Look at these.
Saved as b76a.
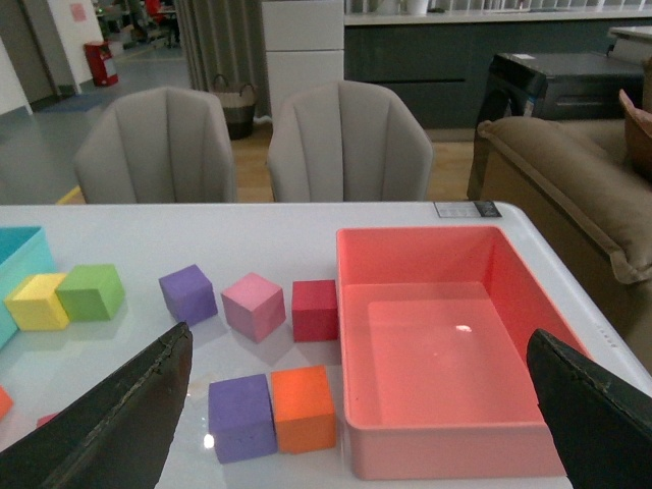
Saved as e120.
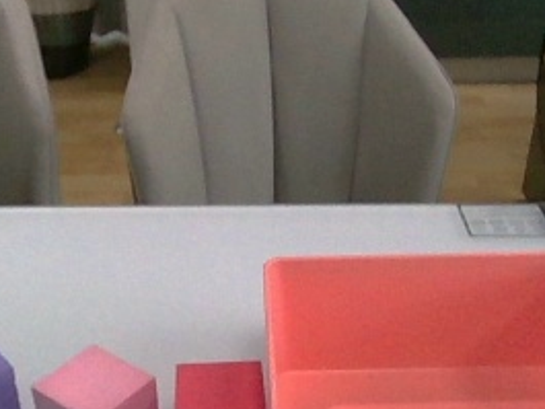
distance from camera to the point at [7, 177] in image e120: 1178 millimeters.
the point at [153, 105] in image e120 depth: 1086 millimeters.
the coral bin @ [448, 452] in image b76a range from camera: 366 millimeters.
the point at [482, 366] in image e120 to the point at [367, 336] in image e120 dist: 100 millimeters.
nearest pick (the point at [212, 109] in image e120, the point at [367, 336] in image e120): The point at [367, 336] in image e120.
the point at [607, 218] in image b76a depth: 1012 millimeters.
